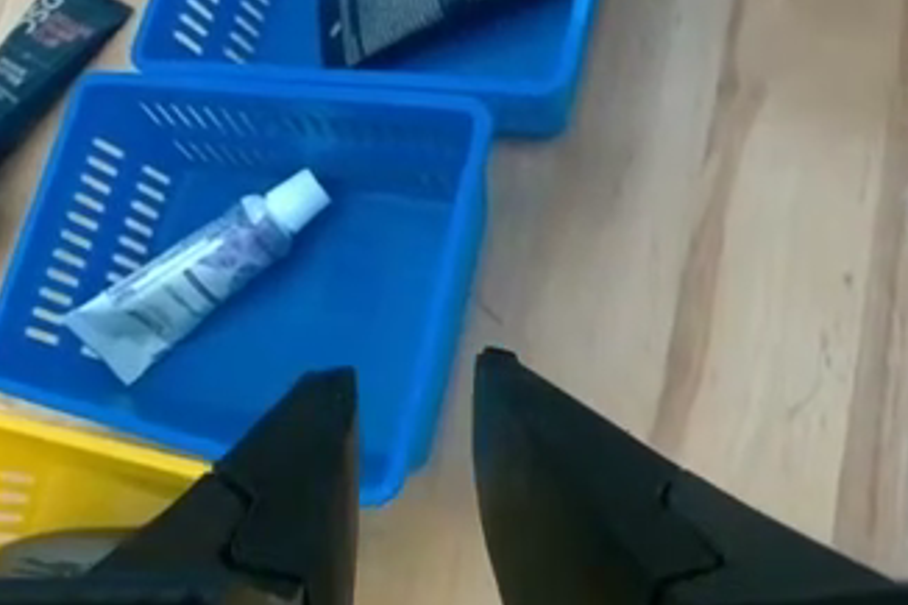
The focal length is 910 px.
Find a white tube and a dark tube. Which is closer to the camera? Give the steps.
White tube: pixel (157, 305), depth ≈ 31.2 cm
Dark tube: pixel (76, 15), depth ≈ 40.3 cm
Compare the depths: 31.2 < 40.3
Closer: white tube
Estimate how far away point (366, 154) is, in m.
0.295
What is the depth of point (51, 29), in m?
0.401
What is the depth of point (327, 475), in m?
0.075
